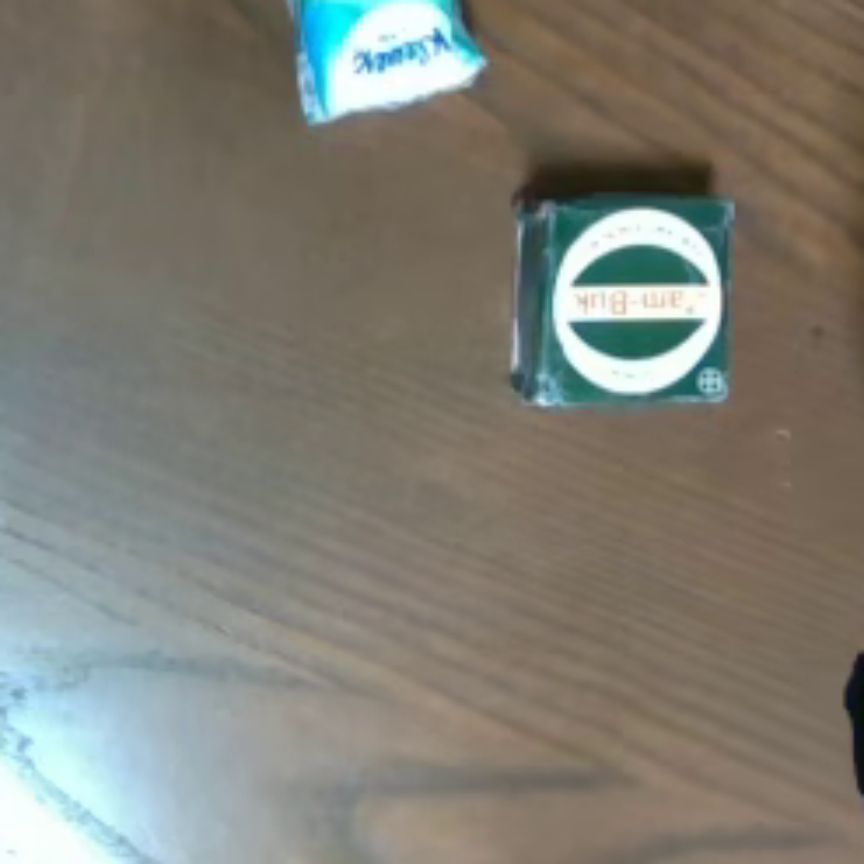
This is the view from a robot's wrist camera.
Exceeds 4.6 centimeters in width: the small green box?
Yep
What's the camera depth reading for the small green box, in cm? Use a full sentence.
The small green box sits 34.2 centimeters from the camera.
